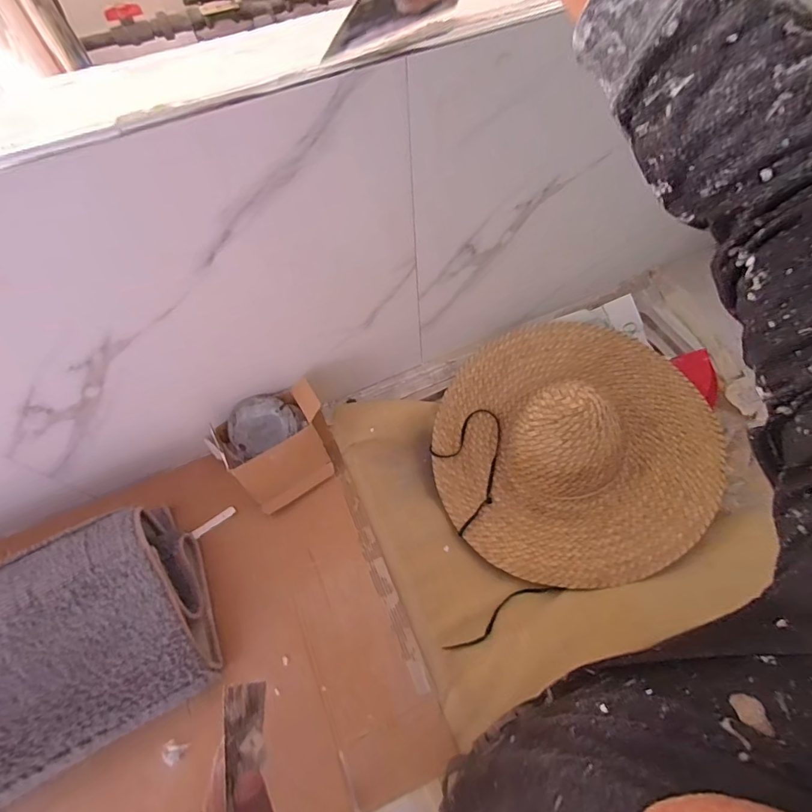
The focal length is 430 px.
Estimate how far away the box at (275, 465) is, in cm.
69.3
